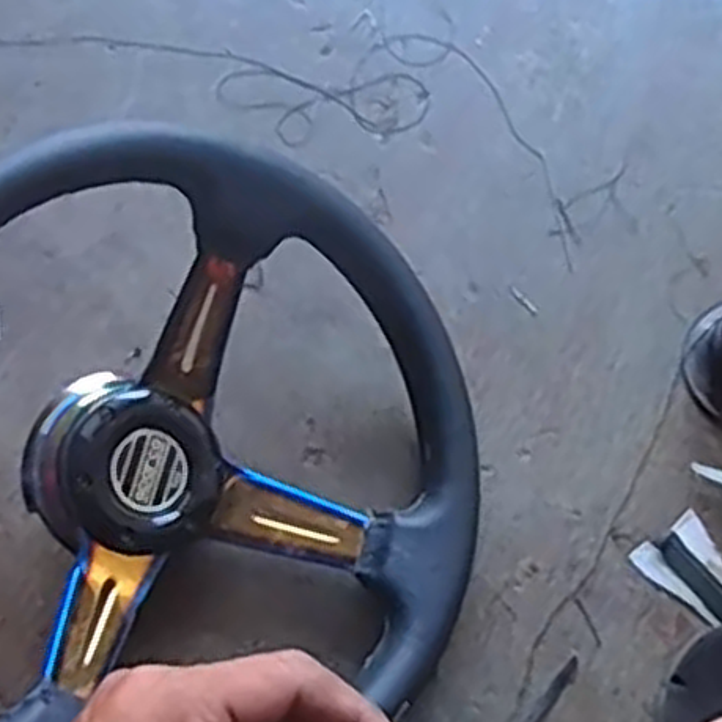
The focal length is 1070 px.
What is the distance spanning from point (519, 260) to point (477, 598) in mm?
209

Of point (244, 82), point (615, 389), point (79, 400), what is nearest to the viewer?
point (79, 400)

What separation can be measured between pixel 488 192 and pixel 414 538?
233mm

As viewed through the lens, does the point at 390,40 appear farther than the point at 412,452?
Yes

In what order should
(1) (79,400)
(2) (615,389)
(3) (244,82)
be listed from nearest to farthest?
(1) (79,400) → (2) (615,389) → (3) (244,82)

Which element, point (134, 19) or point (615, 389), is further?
point (134, 19)

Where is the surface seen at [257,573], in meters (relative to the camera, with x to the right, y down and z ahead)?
(-0.061, 0.124, 0.626)

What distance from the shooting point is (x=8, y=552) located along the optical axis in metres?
0.622

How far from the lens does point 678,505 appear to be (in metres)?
0.618

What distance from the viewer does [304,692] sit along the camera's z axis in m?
0.323

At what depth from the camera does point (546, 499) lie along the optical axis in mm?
623

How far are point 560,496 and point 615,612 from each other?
0.070 metres

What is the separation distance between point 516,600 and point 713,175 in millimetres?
293

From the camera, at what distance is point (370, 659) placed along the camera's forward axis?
0.570m

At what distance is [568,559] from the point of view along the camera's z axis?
2.002 ft

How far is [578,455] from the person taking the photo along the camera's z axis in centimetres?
63.1

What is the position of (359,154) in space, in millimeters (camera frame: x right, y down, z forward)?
(-1, -134, 696)

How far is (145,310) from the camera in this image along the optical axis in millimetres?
665

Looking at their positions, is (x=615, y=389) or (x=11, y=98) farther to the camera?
(x=11, y=98)

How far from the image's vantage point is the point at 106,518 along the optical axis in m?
0.538

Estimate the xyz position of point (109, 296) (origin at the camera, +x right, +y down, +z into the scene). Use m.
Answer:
(-0.159, -0.041, 0.669)

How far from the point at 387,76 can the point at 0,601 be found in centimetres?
41.4

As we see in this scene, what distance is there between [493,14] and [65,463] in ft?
1.359
